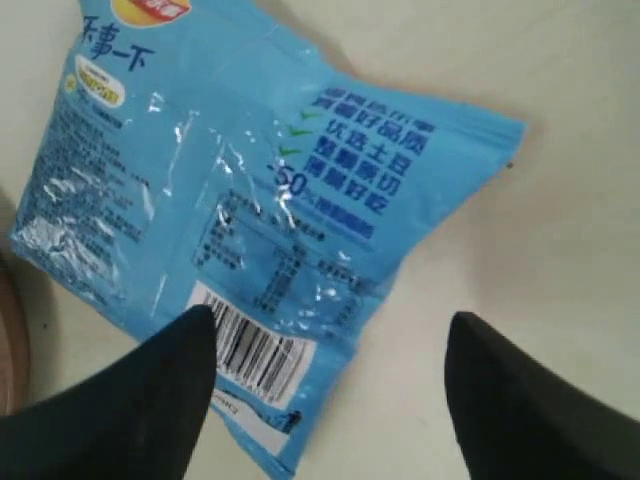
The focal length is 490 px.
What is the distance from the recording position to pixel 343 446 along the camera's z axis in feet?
0.542

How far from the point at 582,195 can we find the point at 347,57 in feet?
0.234

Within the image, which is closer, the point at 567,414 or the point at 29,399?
the point at 567,414

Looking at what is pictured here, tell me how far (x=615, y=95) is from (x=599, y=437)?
0.277 feet

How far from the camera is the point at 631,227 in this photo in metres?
0.122

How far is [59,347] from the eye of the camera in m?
0.206

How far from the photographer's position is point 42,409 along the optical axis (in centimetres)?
7.0

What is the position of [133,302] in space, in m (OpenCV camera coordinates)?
(-0.057, 0.025, 0.152)

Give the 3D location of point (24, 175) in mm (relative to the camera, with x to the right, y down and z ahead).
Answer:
(-114, -17, 192)

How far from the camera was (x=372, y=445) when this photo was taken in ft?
0.529

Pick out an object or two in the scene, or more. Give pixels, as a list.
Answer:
- blue snack packet (251, 180)

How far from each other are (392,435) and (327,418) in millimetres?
22

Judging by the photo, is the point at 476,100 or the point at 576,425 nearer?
the point at 576,425

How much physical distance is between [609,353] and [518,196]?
4.7 cm

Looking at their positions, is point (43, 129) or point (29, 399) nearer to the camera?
point (43, 129)

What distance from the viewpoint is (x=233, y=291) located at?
139 mm

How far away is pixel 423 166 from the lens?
12.1 centimetres

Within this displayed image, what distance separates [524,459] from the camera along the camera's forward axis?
7.8cm
